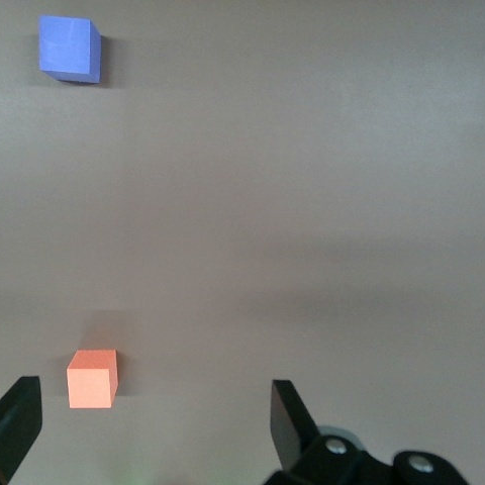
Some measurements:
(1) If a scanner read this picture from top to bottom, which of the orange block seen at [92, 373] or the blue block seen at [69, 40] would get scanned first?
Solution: the blue block
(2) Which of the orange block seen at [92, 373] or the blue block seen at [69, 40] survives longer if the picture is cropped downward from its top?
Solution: the orange block
